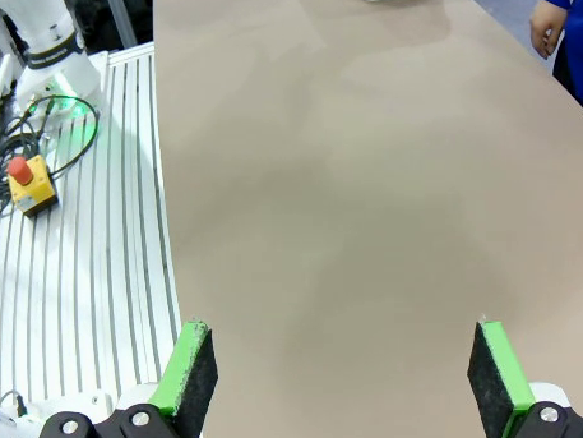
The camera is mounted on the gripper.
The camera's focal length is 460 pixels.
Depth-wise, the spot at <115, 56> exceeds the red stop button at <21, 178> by 343 millimetres.
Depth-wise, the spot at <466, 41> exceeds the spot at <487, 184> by 179 millimetres.
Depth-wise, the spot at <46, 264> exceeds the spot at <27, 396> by 133 millimetres.
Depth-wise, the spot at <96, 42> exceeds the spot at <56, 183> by 1540 millimetres.
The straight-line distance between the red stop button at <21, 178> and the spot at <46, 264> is 155 millimetres.
